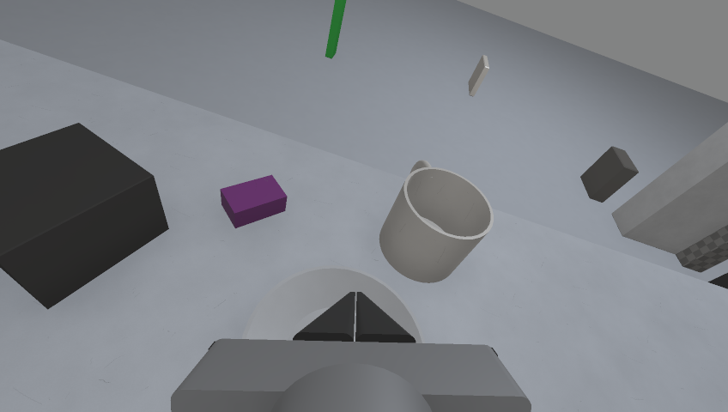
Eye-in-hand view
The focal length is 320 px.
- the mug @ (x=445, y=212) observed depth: 373 millimetres
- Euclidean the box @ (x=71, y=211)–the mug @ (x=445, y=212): 327 millimetres
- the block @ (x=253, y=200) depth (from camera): 317 millimetres
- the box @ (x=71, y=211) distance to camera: 213 millimetres
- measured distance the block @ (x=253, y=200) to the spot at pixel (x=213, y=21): 2075 millimetres
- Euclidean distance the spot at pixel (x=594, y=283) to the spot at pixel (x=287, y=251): 372 millimetres
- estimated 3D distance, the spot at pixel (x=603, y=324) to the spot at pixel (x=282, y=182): 393 millimetres
